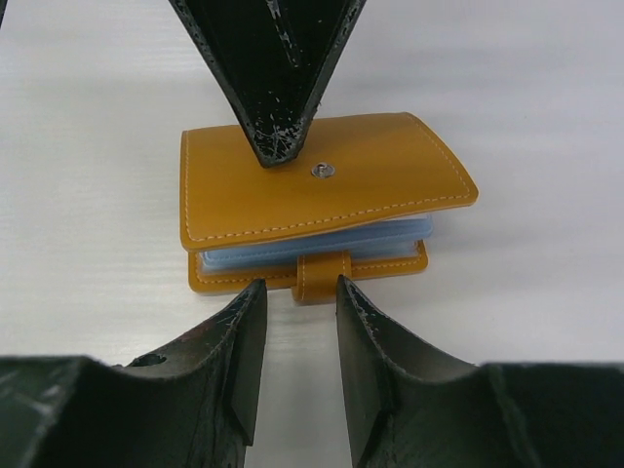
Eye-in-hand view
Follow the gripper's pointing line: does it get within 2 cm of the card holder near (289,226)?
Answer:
nope
